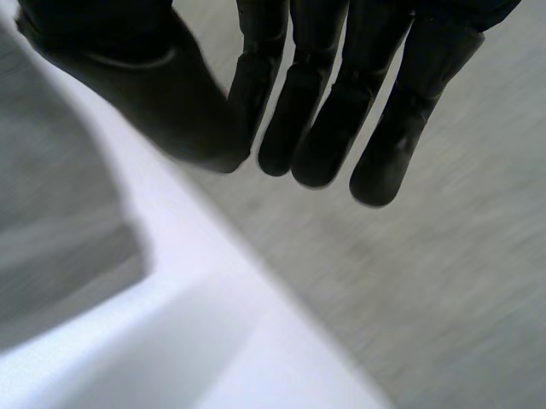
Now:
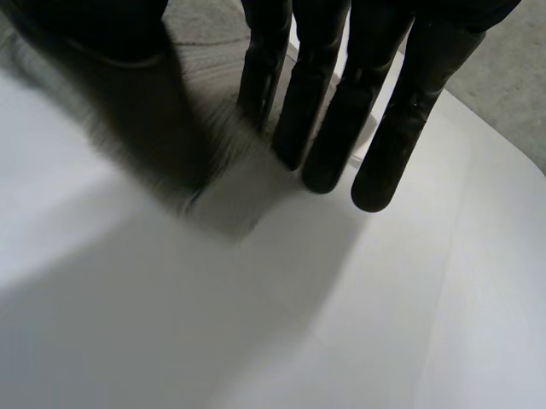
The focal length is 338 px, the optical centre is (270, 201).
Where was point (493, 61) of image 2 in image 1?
[344, 328]
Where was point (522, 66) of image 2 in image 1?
[365, 338]
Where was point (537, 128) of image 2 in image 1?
[379, 389]
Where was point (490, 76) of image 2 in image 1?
[342, 339]
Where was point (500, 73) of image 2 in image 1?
[350, 339]
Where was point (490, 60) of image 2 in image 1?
[342, 327]
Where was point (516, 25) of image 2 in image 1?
[359, 307]
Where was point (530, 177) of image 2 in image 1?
out of view
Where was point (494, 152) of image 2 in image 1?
out of view
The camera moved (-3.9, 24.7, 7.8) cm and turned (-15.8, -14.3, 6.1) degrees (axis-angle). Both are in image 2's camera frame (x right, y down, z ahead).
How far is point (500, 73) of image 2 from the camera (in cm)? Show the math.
Match in image 1: (350, 339)
Lens distortion: small
Without the rotation = (350, 339) rotated by (15.8, 14.3, -6.1) degrees = (448, 233)
Parallax in y = 233 − 73 = 160 px
Pixels from centre = 233 − 201 = 32 px
Depth = (focal length × move down − pixels from centre × move ahead) ÷ parallax = (338 × 24.7 − 32 × 7.8) ÷ 160 = (8348.6 − 249.6) ÷ 160 = 8099 ÷ 160 = 50.6 cm
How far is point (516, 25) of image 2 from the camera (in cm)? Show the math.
Match in image 1: (359, 307)
Lens distortion: small
Without the rotation = (359, 307) rotated by (15.8, 14.3, -6.1) degrees = (458, 201)
Parallax in y = 201 − 25 = 176 px
Pixels from centre = 201 − 201 = 0 px
Depth = (focal length × move down − pixels from centre × move ahead) ÷ parallax = (338 × 24.7 − 0 × 7.8) ÷ 176 = (8348.6 − 0) ÷ 176 = 8348.6 ÷ 176 = 47.4 cm
